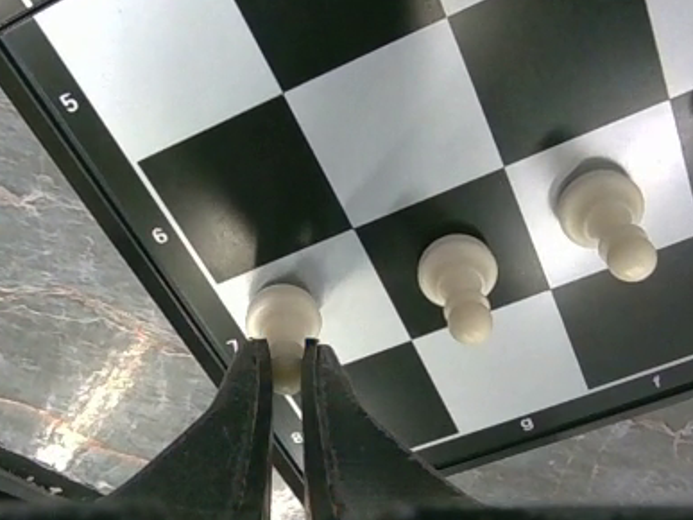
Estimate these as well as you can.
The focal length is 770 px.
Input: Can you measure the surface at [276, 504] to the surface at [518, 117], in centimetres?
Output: Around 9.4 cm
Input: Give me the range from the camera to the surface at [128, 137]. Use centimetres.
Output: Around 14.4 cm
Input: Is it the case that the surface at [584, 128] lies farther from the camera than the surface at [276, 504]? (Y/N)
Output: Y
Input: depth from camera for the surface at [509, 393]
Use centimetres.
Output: Around 18.2 cm
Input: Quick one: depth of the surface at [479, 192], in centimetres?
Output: Around 15.3 cm
